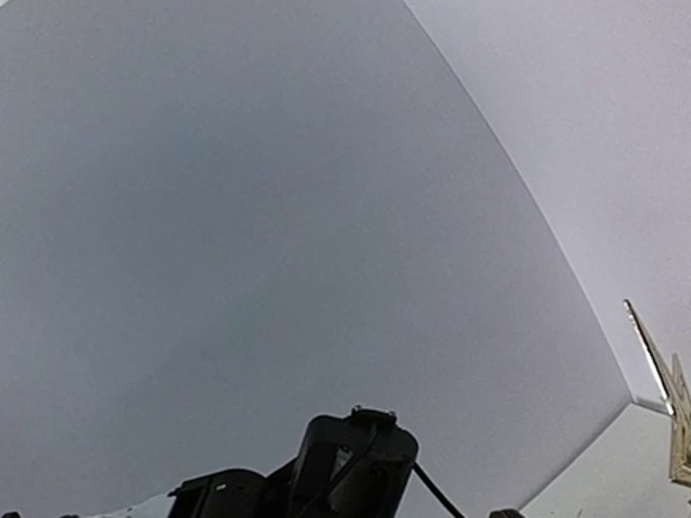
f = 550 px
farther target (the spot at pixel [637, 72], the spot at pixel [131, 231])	spot at pixel [131, 231]
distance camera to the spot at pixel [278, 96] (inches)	24.5
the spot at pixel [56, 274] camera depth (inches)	21.9
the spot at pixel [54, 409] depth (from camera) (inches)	21.8
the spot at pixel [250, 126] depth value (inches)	24.2
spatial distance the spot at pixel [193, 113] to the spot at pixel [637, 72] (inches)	18.7
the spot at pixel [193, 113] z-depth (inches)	23.5
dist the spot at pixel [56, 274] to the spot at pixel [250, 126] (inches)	11.1
